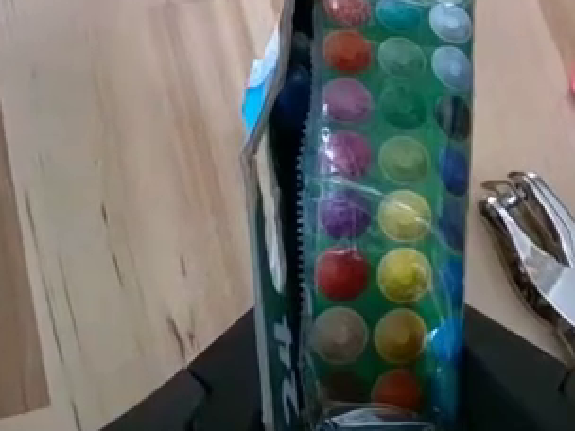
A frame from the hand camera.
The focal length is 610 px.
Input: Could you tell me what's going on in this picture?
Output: A green box with rows of colourful circles on it is seen up close over a light wooden surface, with a shiny metal tool off to the side and dark gripper parts at the bottom.
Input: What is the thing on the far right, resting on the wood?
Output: A silver metal hand tool, like a hole punch
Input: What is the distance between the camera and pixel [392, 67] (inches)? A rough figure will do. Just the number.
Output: 3
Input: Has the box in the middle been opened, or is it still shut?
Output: It looks open, with a flap standing away along its left side.
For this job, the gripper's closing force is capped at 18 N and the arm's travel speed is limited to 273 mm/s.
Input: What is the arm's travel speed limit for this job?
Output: The arm's travel speed is limited to 273 mm/s.
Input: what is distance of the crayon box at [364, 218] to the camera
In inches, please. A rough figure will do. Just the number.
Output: 3
